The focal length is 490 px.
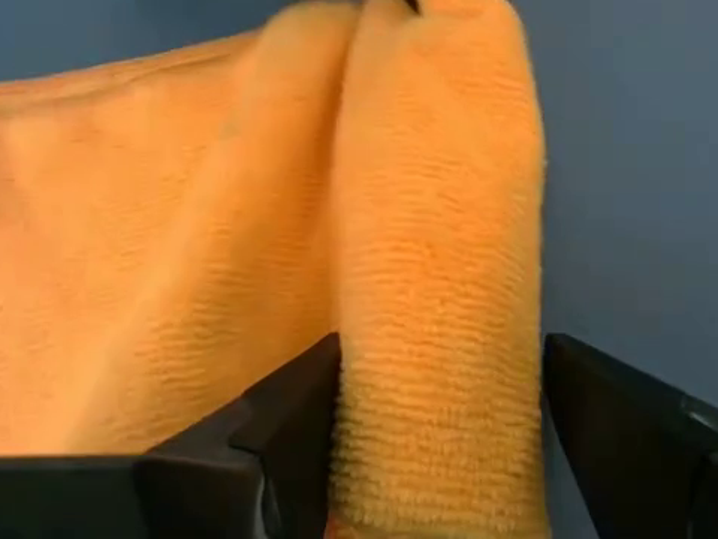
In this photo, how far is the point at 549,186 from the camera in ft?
0.442

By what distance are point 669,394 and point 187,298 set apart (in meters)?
0.096

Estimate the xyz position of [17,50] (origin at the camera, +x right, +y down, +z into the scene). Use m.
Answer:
(-0.125, -0.080, 0.189)

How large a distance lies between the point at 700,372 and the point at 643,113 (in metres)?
0.075

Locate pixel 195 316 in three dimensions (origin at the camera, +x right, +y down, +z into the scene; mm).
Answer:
(-36, 10, 111)

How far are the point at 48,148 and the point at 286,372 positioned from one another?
127 mm

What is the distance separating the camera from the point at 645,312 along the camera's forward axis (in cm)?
11.8

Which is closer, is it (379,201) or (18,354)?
(379,201)

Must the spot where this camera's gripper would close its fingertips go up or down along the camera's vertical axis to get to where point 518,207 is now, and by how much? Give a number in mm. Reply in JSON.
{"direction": "up", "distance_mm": 34}

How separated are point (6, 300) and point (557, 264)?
0.519 ft

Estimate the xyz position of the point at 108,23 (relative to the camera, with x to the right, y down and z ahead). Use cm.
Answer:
(-9.2, -9.1, 18.7)

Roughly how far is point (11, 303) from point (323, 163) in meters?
0.101

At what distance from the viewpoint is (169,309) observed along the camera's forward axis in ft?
0.361

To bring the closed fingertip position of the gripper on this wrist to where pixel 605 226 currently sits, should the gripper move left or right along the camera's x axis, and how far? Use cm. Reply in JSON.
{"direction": "right", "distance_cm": 4.8}

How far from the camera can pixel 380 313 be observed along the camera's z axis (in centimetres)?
9.6

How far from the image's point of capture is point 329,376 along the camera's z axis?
0.291 feet

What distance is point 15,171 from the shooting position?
16.2 cm

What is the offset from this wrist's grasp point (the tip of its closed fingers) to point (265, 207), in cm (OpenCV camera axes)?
(-4.3, -3.5, 1.4)

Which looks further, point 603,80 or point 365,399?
point 603,80

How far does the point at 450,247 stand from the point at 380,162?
25 millimetres

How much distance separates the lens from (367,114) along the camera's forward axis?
0.113 m

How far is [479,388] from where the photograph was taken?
3.54 inches

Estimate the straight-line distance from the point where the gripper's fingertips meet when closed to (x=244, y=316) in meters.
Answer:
0.048

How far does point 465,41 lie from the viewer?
0.114m
